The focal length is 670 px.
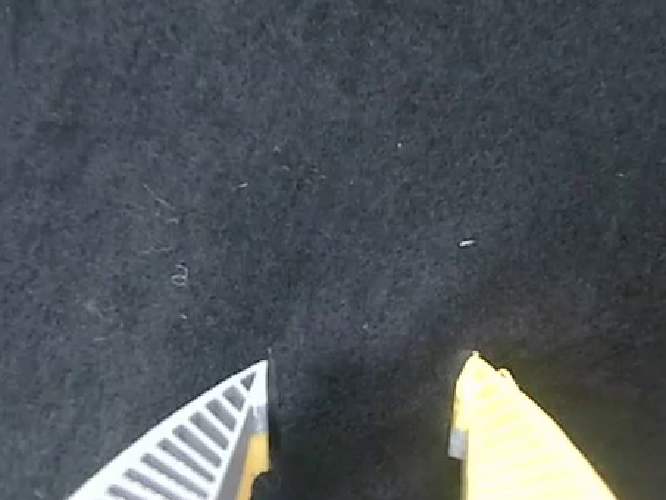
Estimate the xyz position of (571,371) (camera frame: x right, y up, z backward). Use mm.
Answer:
(54, -27, -152)

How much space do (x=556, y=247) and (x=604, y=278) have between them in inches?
0.52

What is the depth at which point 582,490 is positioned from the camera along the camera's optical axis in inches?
3.62

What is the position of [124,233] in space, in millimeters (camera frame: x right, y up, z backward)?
(-47, 4, -148)

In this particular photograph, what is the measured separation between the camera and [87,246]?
0.147 meters

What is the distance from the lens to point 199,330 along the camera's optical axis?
146 millimetres

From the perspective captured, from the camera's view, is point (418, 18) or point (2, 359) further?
point (418, 18)

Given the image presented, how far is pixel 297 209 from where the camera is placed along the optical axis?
6.01 inches

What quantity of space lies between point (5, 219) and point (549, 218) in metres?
0.123

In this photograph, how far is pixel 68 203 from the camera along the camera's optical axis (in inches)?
5.84

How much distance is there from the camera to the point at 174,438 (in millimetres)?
104

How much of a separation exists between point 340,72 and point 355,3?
1.7cm

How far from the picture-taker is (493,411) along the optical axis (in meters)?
0.114

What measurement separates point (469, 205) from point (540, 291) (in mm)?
25

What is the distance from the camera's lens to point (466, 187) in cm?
15.7

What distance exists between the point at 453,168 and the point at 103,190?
0.080 m

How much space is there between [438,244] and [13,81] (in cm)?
10.3

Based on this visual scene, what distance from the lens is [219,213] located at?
0.151m

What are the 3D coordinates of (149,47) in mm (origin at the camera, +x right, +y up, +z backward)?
(-42, 46, -155)
